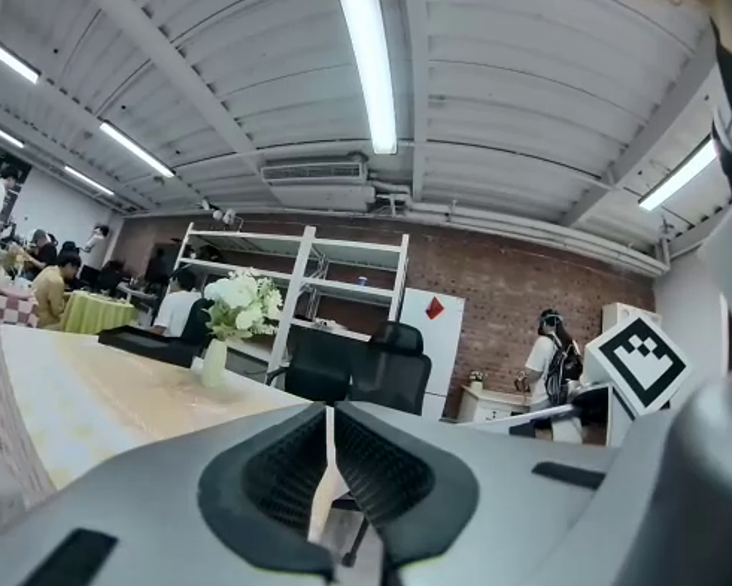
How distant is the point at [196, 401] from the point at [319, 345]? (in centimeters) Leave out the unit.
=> 133.3
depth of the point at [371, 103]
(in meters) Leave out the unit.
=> 1.277
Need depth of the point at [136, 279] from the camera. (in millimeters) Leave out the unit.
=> 2958
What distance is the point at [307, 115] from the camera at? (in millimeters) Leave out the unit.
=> 1785
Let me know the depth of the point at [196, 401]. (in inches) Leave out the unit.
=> 14.3
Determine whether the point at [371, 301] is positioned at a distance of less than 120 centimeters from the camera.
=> No.
